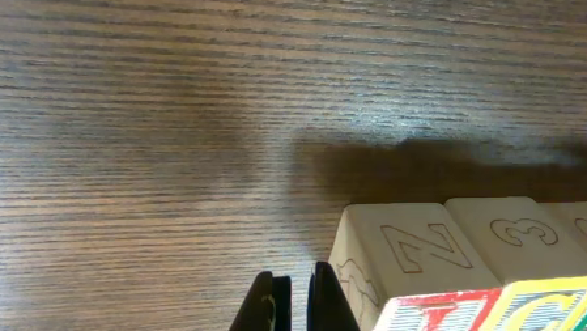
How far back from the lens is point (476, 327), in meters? about 0.107 m
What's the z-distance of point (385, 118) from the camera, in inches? about 4.0 in
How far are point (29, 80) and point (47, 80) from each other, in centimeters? about 0.3 cm
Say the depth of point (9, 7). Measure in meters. about 0.072 m
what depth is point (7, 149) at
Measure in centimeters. about 8.7 cm
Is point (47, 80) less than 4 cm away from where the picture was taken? no
